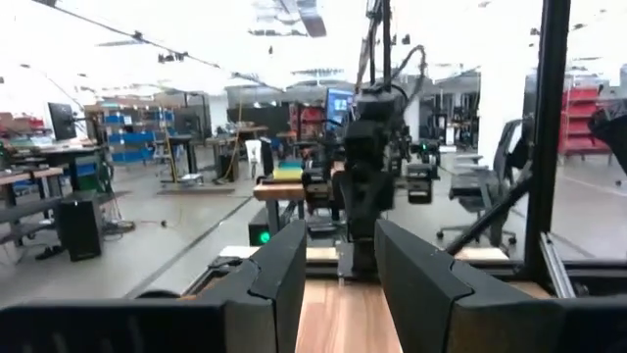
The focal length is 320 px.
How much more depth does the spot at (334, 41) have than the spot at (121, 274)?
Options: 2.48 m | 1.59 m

2.48 m

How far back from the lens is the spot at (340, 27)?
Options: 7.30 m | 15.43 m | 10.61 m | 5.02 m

5.02 m

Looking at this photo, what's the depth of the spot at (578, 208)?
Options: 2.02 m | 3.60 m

3.60 m

